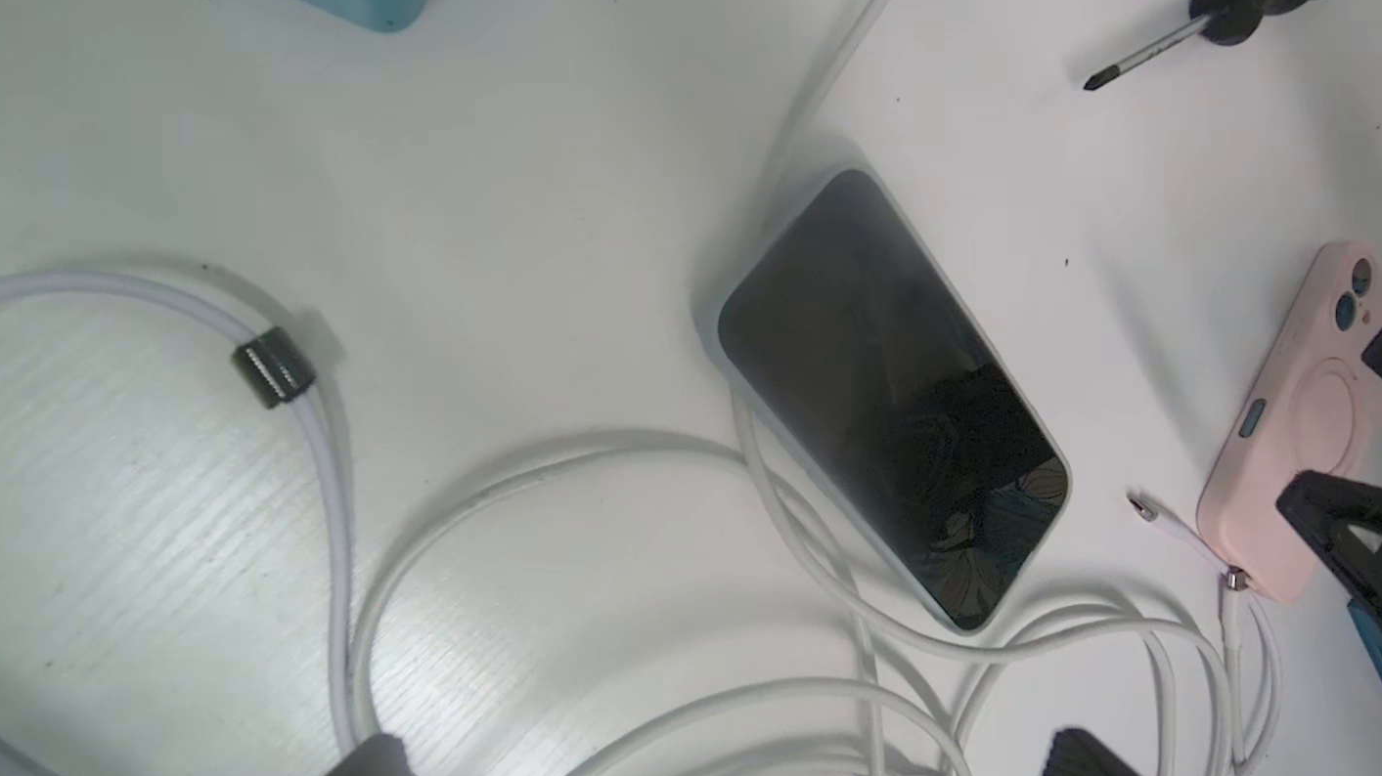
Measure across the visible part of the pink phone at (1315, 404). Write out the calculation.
Real span ≈ 14.6 cm
Edge pixels: (1242, 568), (1378, 268)
Span in the image = sqrt((1378 - 1242)^2 + (568 - 268)^2) = 329 px
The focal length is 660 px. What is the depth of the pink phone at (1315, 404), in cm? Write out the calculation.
Depth = focal length * real span / span in the image = 660 * 14.6 / 329 = 29.3 cm
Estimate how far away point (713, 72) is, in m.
0.19
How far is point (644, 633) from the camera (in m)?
0.19
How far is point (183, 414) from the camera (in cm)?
14.6
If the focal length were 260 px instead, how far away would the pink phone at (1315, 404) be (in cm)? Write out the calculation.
Depth = focal length * real span / span in the image = 260 * 14.6 / 329 = 11.5 cm
